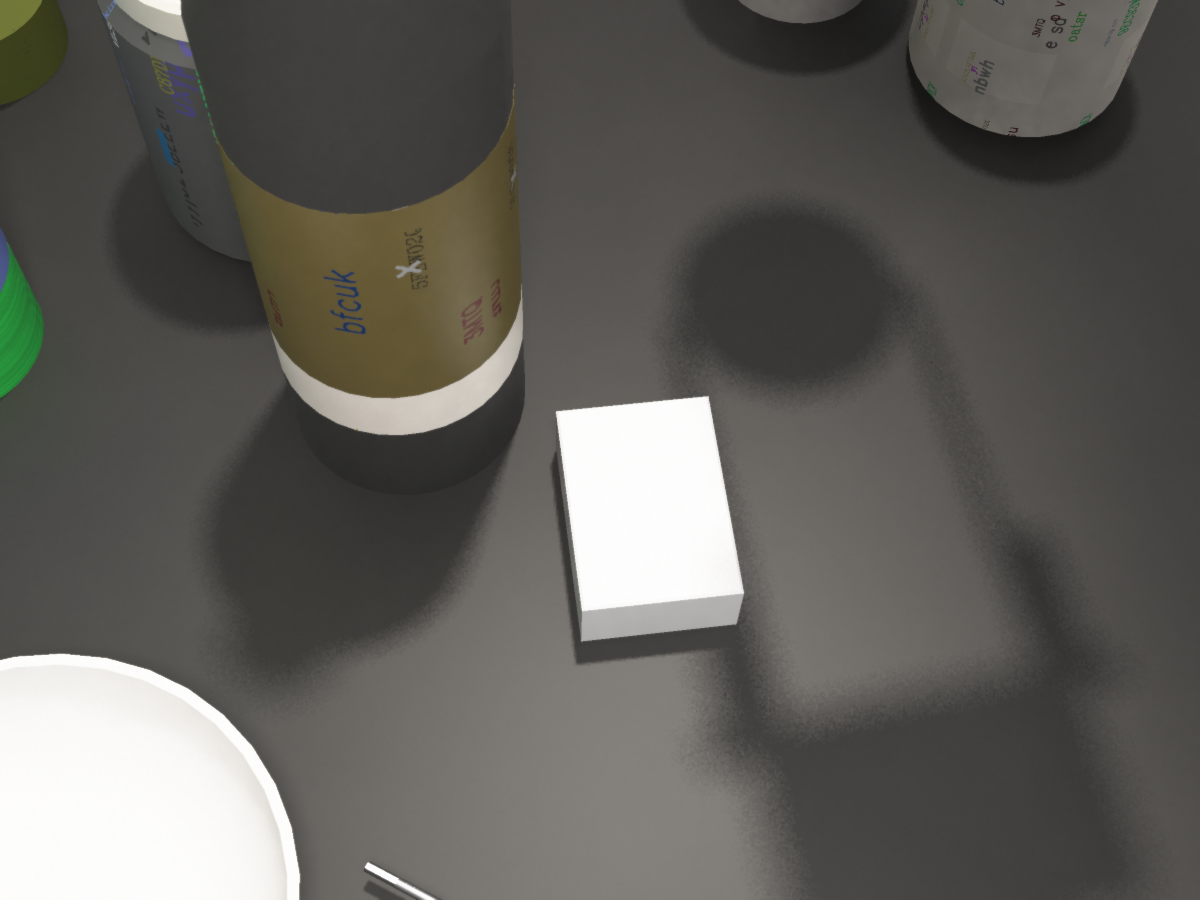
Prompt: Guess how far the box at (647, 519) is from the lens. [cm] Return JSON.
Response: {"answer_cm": 49.9}

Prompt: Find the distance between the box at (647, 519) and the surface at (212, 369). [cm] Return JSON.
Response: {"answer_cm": 15.9}

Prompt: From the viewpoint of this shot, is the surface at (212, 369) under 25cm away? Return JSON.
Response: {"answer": false}

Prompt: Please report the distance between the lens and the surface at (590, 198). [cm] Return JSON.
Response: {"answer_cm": 58.7}

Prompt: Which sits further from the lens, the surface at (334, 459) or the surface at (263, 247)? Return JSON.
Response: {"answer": "surface at (334, 459)"}

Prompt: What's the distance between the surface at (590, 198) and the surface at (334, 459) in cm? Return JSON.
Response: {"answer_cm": 13.8}

